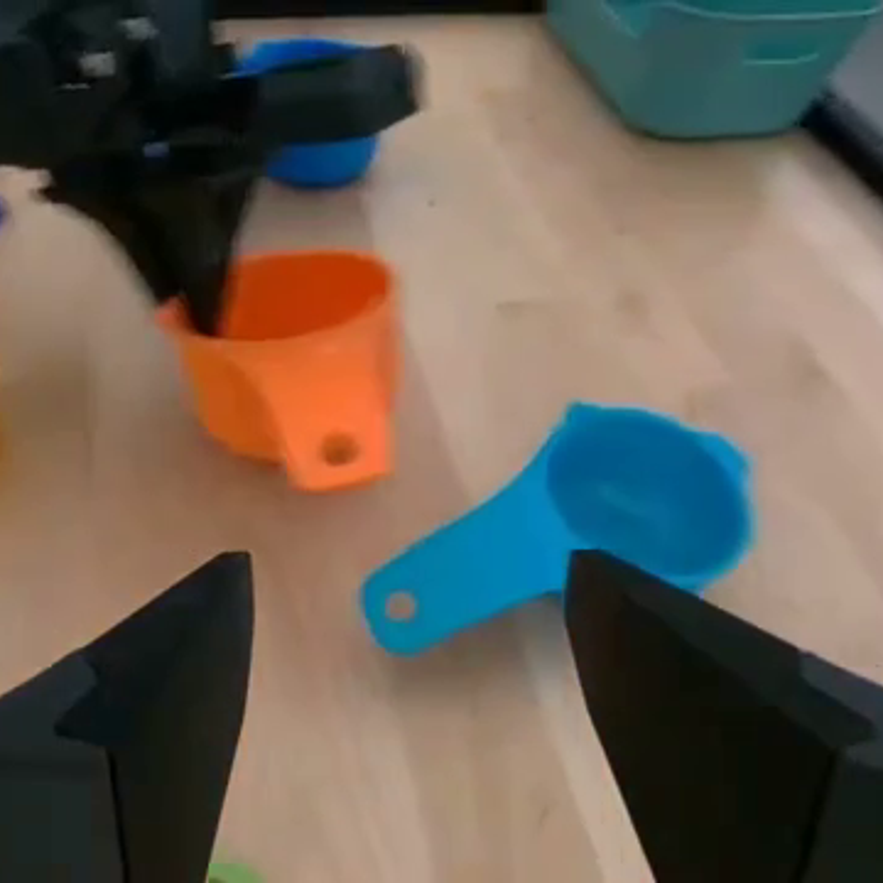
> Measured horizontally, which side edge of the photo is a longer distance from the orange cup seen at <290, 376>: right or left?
Right
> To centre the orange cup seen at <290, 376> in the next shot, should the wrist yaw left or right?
Left
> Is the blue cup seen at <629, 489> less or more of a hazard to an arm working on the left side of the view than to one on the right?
Less
